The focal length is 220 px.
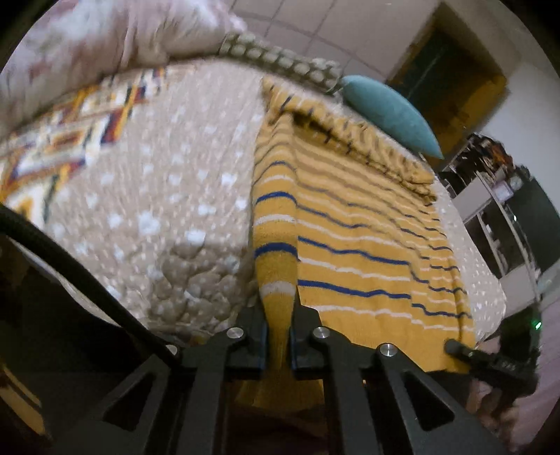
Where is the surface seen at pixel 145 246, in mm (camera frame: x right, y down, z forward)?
(-92, 8, 129)

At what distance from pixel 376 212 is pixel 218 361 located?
24.9 cm

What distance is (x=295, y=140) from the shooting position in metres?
0.298

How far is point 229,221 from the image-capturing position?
0.168m

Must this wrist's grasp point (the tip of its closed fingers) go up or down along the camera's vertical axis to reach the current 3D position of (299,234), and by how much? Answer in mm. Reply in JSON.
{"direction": "up", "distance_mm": 35}

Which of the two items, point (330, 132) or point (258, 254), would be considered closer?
point (258, 254)

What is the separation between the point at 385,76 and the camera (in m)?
1.585

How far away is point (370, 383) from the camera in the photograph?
0.200 feet

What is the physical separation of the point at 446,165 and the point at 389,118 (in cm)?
218.9

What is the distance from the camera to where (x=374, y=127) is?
58.3 cm

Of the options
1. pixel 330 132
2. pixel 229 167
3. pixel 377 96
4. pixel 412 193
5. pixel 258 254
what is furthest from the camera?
pixel 377 96

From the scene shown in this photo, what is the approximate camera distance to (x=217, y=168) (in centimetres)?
20.6

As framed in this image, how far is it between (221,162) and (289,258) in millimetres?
152

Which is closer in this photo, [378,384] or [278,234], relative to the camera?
[378,384]

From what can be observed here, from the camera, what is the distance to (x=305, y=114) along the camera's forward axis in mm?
303

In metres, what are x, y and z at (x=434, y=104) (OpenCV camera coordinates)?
(2.287, -1.904, 2.083)

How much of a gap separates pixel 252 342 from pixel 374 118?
73.8 centimetres

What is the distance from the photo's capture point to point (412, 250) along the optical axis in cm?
23.7

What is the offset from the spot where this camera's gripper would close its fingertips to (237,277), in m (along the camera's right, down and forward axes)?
(-0.029, -0.005, 0.018)

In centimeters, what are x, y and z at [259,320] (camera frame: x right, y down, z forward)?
(-0.8, 3.6, 8.6)

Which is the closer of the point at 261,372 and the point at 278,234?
the point at 261,372

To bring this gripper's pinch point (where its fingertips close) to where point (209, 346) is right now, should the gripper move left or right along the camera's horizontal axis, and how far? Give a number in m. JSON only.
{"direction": "left", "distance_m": 0.024}

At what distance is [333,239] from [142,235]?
0.157 meters

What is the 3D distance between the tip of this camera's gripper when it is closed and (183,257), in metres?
0.068

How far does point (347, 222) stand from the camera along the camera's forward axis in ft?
0.696

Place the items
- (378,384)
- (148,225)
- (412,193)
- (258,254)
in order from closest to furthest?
(378,384) < (258,254) < (148,225) < (412,193)

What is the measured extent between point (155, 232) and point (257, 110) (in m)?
0.295
